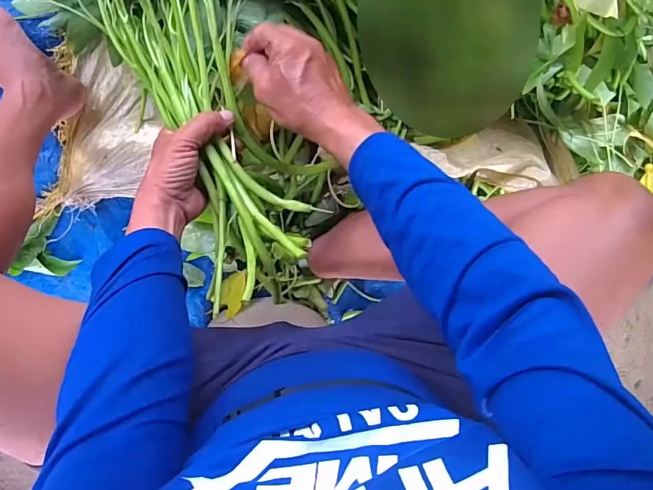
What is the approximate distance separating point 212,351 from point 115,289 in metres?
0.130

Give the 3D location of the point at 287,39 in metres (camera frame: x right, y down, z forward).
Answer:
(-0.032, -0.197, 0.420)

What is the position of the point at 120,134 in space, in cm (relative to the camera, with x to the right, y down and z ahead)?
(-28.3, -16.2, 60.5)

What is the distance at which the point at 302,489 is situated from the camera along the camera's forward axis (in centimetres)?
26.5

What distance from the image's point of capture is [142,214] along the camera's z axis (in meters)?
0.431

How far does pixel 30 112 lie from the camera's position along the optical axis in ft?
1.560

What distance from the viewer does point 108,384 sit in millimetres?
295

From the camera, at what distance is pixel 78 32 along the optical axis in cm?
55.6

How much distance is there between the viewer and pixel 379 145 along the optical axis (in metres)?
0.395

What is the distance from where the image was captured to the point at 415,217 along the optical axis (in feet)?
1.222

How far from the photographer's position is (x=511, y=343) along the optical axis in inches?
11.71

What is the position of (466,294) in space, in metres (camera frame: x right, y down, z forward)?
(0.105, 0.035, 0.340)

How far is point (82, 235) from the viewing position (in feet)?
2.073
